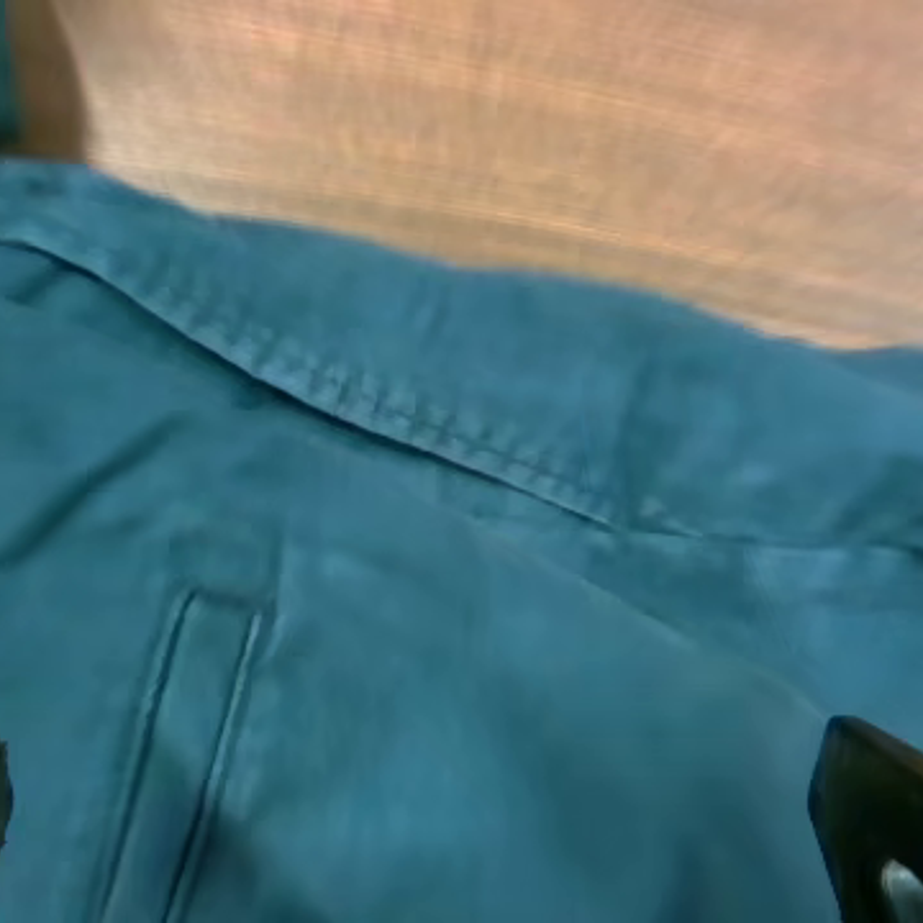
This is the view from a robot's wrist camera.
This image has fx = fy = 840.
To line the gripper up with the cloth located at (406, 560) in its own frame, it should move 0.1 inches left and 1.7 inches down.
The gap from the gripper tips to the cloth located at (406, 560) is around 4.7 inches.
